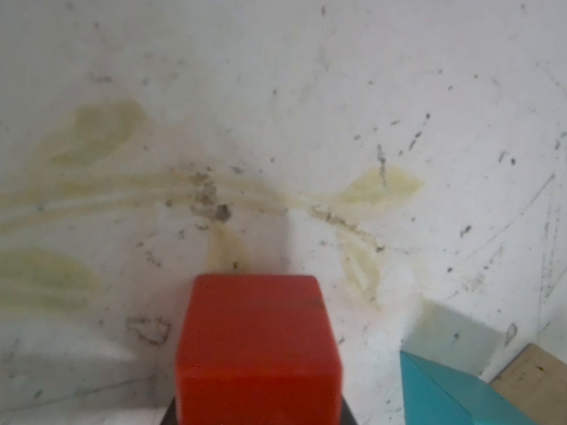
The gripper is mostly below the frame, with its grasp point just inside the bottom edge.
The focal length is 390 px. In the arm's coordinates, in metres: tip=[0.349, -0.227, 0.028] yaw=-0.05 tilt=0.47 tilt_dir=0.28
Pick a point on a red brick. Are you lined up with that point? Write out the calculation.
Red brick: at (260, 379)
Spot straight below the gripper: (258, 410)
Offset right in the image ≈ -0.008 m
Offset up in the image ≈ 0.028 m
Image right, in the arm's axes = (cos(yaw), sin(yaw)) = (cos(-0.05), sin(-0.05)) = (0.999, -0.050)
Image up, in the arm's axes = (-sin(yaw), cos(yaw)) = (0.050, 0.999)
Move = offset right * image right + offset up * image up = -0.008 * (0.999, -0.050) + 0.028 * (0.050, 0.999) = (-0.007, 0.028) m
New position = tip + move = (0.349, -0.227) + (-0.007, 0.028) = (0.342, -0.199) m
Length of the move = sqrt((-0.007)^2 + 0.028^2) = 0.029 m
Lined up (within 0.02 m)? 0.029 >= 0.02, so no
